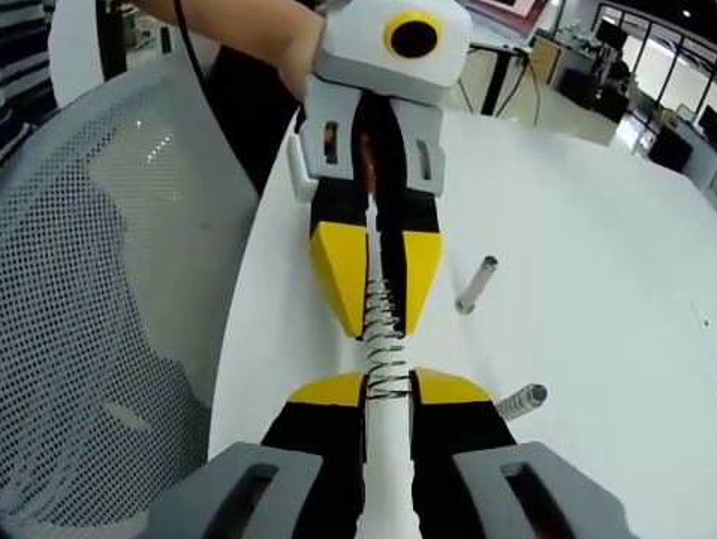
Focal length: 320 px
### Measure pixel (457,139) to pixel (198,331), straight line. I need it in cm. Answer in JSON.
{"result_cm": 43.4}

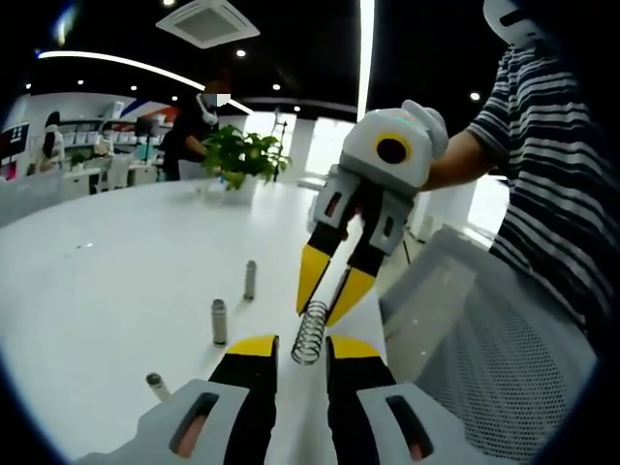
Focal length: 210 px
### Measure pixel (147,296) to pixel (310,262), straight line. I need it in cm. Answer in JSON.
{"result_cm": 23.8}

